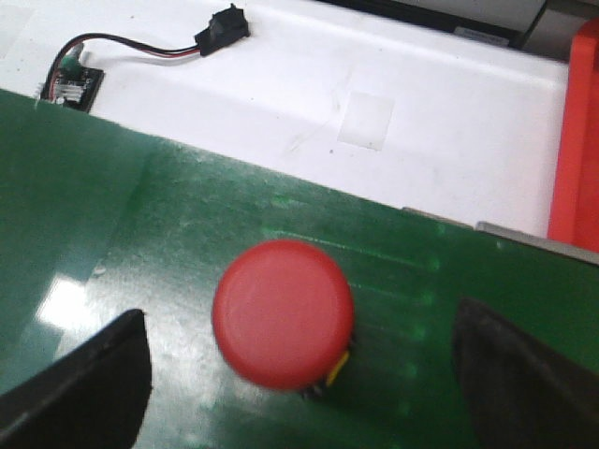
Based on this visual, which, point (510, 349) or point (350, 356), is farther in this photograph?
point (350, 356)

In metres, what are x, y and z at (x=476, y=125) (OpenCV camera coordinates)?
(0.120, -0.059, 0.309)

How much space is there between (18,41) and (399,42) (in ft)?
0.907

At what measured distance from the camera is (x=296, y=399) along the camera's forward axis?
182 mm

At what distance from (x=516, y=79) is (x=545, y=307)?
0.631ft

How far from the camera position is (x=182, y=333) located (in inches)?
7.55

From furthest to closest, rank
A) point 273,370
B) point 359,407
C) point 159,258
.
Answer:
point 159,258, point 359,407, point 273,370

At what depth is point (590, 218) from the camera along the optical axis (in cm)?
27.6

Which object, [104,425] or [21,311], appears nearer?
[104,425]

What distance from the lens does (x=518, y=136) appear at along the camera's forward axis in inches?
12.03

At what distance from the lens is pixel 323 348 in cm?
12.7

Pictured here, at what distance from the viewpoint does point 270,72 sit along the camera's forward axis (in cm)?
32.9

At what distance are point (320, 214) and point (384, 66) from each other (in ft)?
0.550

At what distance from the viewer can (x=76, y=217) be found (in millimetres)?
211

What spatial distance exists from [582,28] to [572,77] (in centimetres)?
4.1

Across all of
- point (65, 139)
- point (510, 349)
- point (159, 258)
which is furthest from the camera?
point (65, 139)

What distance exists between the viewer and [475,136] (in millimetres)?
306

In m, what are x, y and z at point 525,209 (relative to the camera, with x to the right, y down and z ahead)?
(0.140, -0.003, 0.284)

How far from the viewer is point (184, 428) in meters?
0.179

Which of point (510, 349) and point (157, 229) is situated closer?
point (510, 349)

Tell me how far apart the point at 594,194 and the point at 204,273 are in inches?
9.43

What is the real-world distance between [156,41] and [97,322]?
0.223m

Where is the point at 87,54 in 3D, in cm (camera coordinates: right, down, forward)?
(-14.9, -11.4, 33.2)
